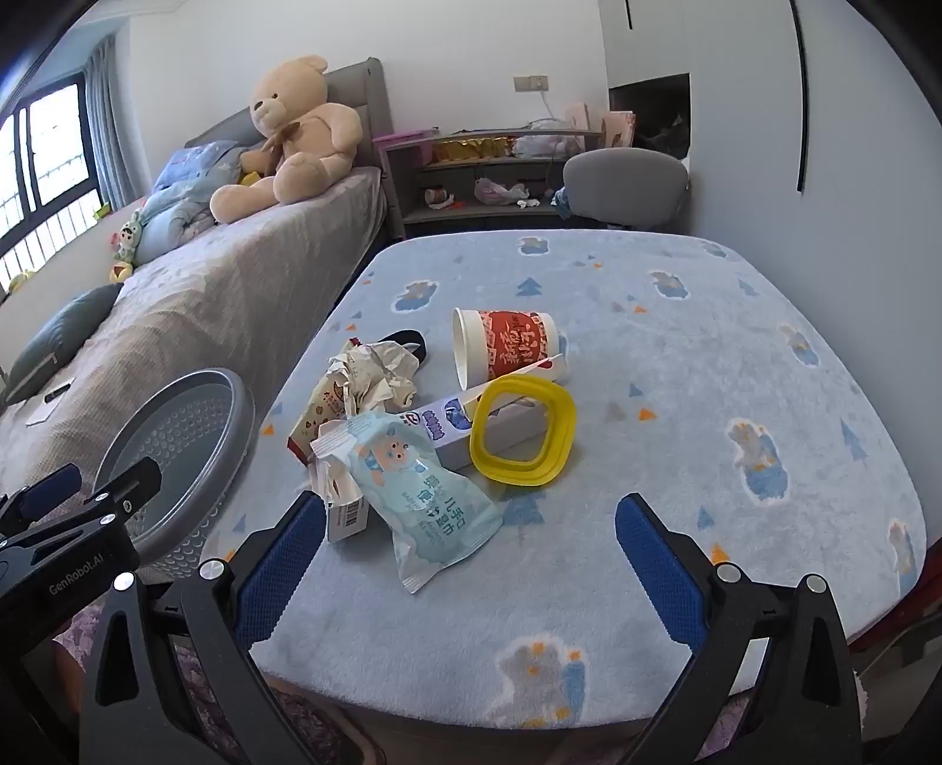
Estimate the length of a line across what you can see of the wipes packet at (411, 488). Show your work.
Actual span ≈ 11.0 cm
Edge pixels: (360, 413), (460, 560)
Span in the image = √((460 − 360)² + (560 − 413)²) = 178 px
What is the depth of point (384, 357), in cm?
28.5
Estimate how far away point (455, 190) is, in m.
1.45
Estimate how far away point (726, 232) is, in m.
0.63
